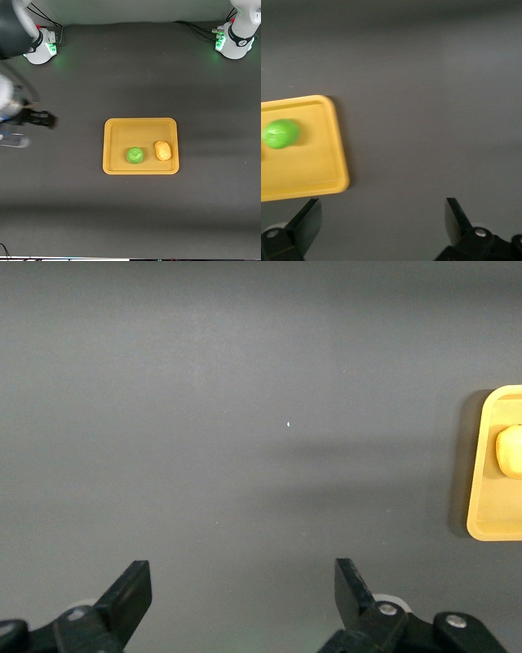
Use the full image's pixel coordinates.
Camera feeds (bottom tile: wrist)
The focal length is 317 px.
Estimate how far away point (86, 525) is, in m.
0.582
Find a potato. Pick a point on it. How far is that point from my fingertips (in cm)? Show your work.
Where the fingertips would meet: pixel (243, 580), depth ≈ 16.4 cm
Potato: pixel (509, 451), depth ≈ 48.9 cm
Forward = object depth − fingertip depth = 48.9 − 16.4 = 32.5 cm
Right of the fingertips ≈ 39.4 cm
Down from the fingertips ≈ -7.7 cm
Distance = √(forward² + right² + down²) = √(32.5² + 39.4² + (-7.7)²) = 51.7 cm
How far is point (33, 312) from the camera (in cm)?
49.2
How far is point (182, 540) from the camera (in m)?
0.586
